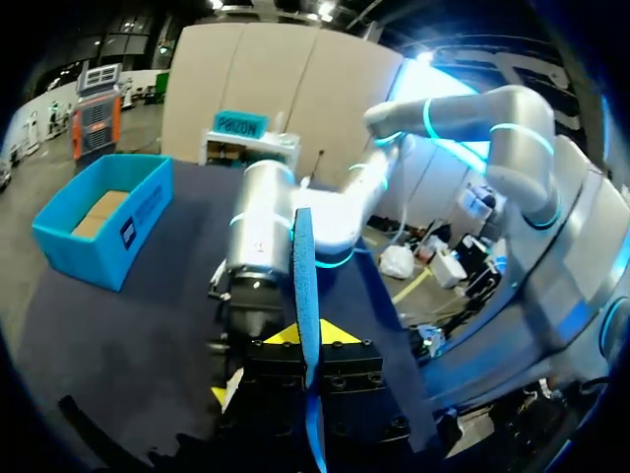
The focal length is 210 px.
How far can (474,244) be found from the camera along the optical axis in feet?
5.985

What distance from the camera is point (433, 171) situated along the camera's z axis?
81.62 inches

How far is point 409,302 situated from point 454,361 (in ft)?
3.928

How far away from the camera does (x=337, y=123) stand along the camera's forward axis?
69.25 inches

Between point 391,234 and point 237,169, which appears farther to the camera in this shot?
point 391,234

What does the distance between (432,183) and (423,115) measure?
7.432 ft

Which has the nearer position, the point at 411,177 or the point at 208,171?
the point at 208,171

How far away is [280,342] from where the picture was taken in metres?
0.088

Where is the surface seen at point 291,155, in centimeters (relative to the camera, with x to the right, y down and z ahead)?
(-16.6, -66.4, 150.4)

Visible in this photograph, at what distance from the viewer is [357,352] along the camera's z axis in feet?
0.258

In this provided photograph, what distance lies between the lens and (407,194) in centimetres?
230.6

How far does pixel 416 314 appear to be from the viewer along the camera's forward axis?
1546 millimetres

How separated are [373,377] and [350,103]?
6.814 feet

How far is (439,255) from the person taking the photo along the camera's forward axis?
2.013 meters

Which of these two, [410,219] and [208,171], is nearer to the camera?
[208,171]

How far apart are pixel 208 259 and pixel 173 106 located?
2.337 m

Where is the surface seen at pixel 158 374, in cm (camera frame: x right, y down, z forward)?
(-24.7, 21.4, 21.1)

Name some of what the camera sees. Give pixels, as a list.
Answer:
- insole [302, 276]
